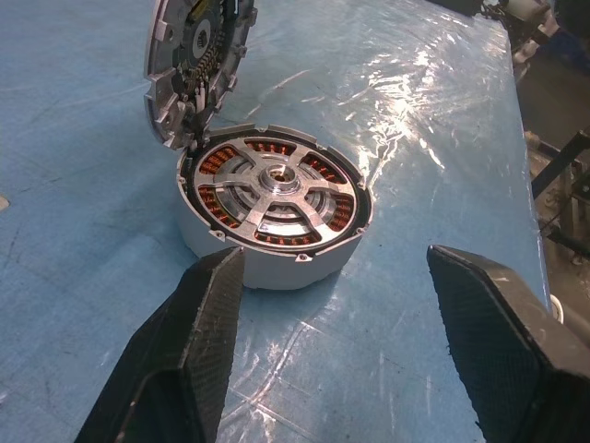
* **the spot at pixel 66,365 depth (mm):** 125
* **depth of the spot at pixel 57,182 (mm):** 178
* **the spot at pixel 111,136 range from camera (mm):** 213
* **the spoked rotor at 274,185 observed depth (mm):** 172
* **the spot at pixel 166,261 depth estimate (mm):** 165
